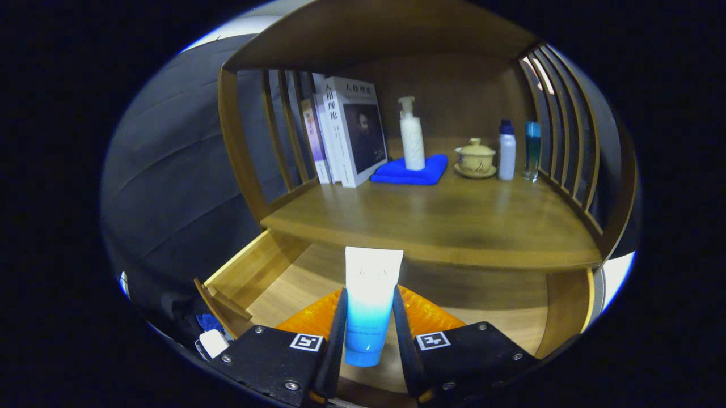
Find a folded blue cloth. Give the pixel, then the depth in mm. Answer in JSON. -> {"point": [408, 175], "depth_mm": 358}
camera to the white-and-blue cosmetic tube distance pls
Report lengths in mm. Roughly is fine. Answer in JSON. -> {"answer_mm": 125}
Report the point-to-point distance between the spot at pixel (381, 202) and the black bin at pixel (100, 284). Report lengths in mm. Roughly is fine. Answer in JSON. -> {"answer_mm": null}
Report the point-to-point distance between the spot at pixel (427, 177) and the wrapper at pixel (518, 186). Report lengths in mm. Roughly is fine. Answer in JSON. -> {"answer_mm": null}
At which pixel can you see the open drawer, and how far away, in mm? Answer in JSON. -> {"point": [295, 283], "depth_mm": 308}
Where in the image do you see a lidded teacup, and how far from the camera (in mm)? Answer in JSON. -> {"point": [476, 157], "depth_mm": 297}
